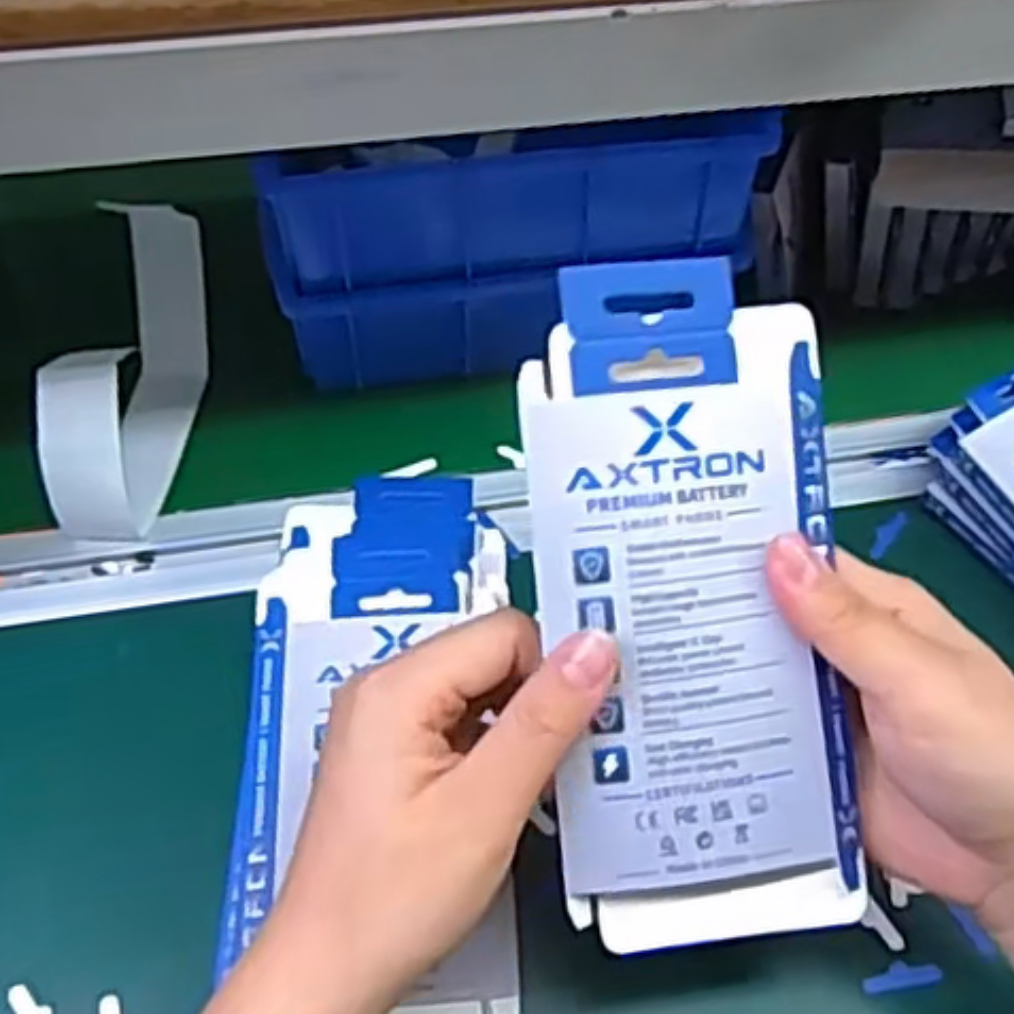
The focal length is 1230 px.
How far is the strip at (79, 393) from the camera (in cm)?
50.1
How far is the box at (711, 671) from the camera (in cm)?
34.3
